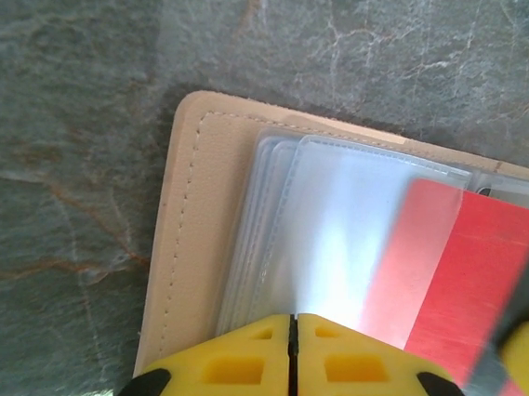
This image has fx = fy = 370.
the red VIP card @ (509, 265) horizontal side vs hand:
right
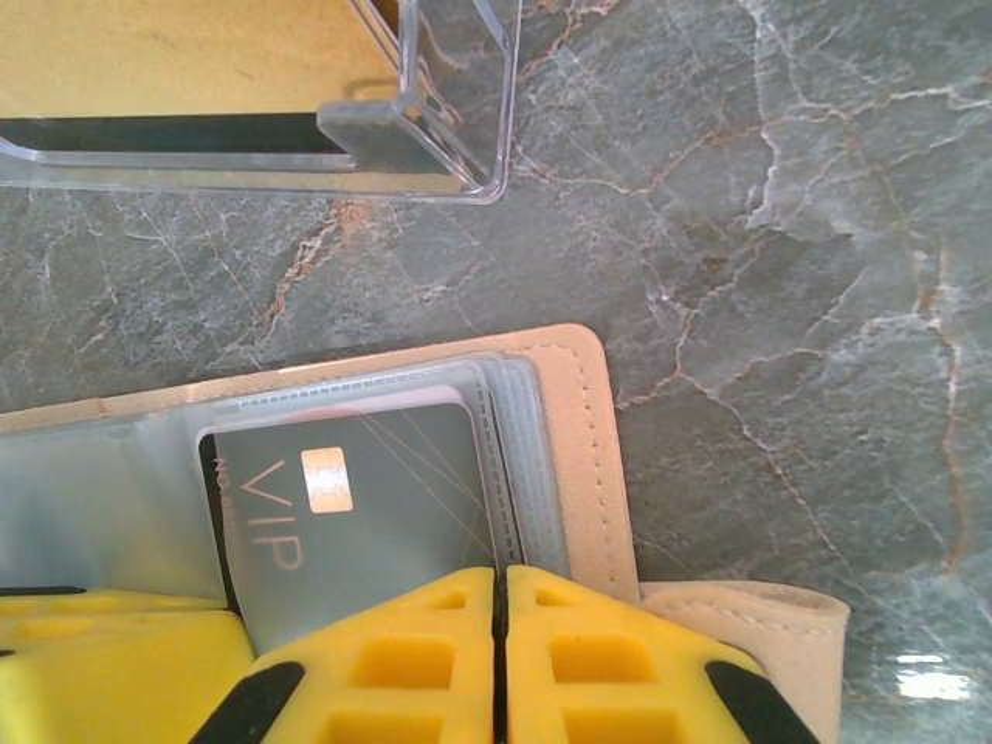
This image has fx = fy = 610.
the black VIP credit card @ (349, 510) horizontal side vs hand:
left
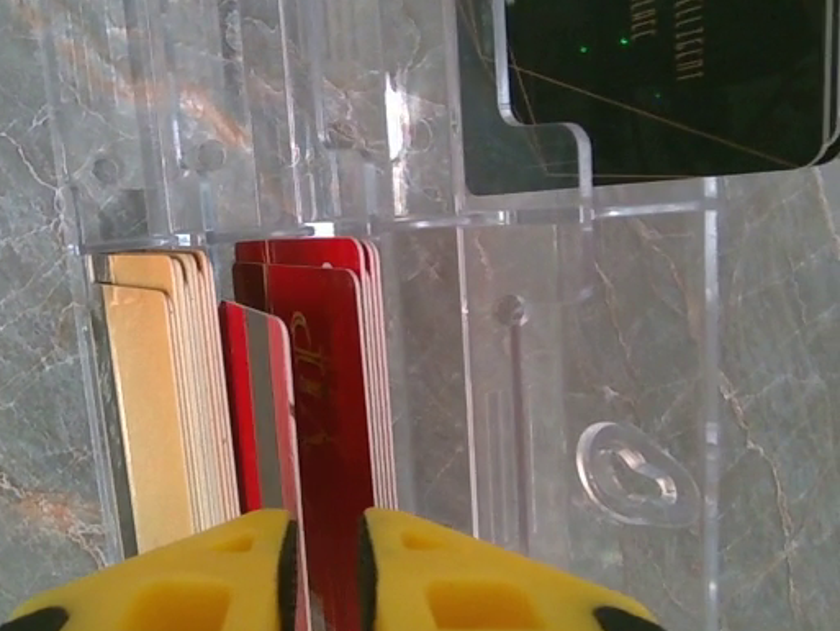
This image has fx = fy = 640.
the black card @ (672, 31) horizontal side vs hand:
right
